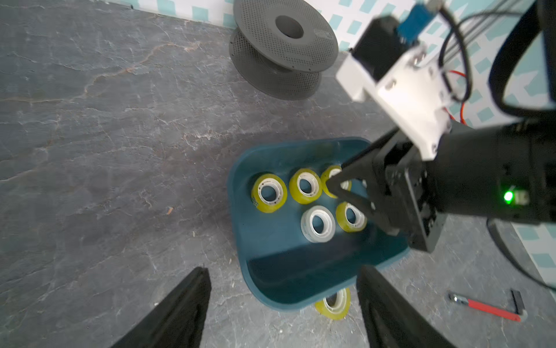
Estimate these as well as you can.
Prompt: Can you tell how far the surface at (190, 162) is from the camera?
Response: 10.5in

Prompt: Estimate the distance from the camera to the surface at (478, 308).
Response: 12.9in

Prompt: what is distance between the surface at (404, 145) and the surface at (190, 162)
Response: 9.8in

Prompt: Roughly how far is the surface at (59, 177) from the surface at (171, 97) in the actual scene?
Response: 6.2in

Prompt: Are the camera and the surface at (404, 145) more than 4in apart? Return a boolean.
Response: True

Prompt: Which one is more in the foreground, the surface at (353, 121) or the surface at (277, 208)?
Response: The surface at (277, 208)

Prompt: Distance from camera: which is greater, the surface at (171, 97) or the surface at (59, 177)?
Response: The surface at (171, 97)

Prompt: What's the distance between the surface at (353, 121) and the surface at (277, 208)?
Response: 10.2in

